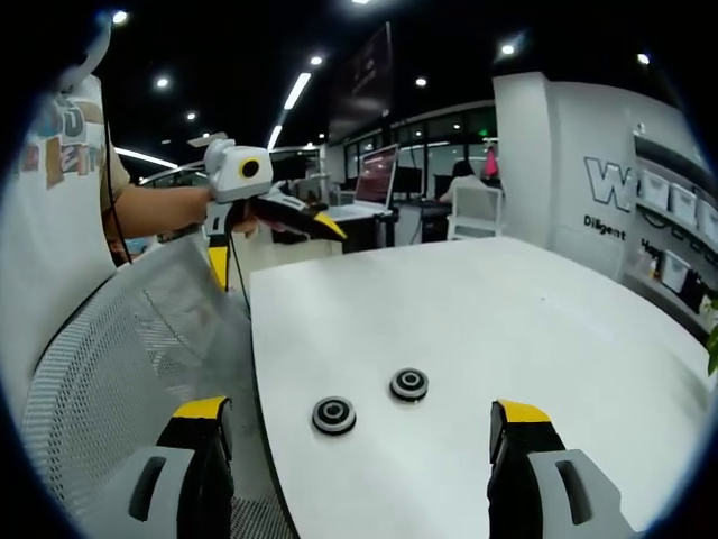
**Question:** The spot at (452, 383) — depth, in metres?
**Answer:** 0.258 m.

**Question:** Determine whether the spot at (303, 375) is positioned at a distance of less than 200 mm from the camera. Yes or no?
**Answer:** No.

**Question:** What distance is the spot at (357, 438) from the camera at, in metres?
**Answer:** 0.196 m.

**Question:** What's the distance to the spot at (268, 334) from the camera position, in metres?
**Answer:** 0.351 m.

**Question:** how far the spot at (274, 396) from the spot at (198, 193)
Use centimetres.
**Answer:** 28.6 cm.

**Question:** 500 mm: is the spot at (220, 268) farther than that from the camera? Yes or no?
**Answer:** No.

